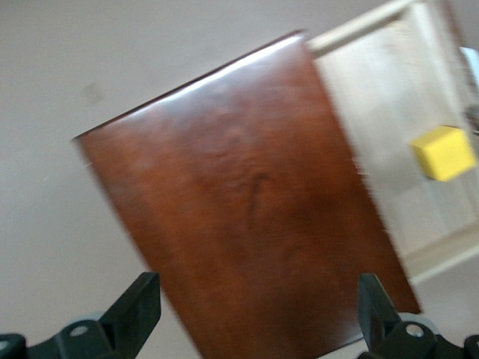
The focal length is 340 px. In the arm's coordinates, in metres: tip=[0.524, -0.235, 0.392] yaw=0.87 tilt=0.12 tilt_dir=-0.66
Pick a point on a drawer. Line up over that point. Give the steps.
Drawer: at (396, 74)
Where the gripper would land: (269, 176)
Gap right in the image ~ 0.161 m
Gap up in the image ~ 0.103 m
Image right, in the arm's axes = (cos(yaw), sin(yaw)) = (cos(0.87), sin(0.87)) = (0.645, 0.764)
Image up, in the arm's axes = (-sin(yaw), cos(yaw)) = (-0.764, 0.645)
Move = gap right * image right + gap up * image up = 0.161 * (0.645, 0.764) + 0.103 * (-0.764, 0.645) = (0.025, 0.189) m
Goal = tip + move = (0.524, -0.235) + (0.025, 0.189) = (0.549, -0.046) m
Distance to move = sqrt(0.025**2 + 0.189**2) = 0.191 m
Lined up to begin with (within 0.02 m)? 0.191 >= 0.02, so no
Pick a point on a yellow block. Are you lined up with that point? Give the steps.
Yellow block: at (443, 150)
Where the gripper would land: (269, 176)
Gap right in the image ~ 0.208 m
Gap up in the image ~ 0.012 m
Image right, in the arm's axes = (cos(yaw), sin(yaw)) = (cos(0.87), sin(0.87)) = (0.645, 0.764)
Image up, in the arm's axes = (-sin(yaw), cos(yaw)) = (-0.764, 0.645)
Move = gap right * image right + gap up * image up = 0.208 * (0.645, 0.764) + 0.012 * (-0.764, 0.645) = (0.125, 0.167) m
Goal = tip + move = (0.524, -0.235) + (0.125, 0.167) = (0.649, -0.068) m
Distance to move = sqrt(0.125**2 + 0.167**2) = 0.209 m
Lined up (within 0.02 m)? 0.209 >= 0.02, so no
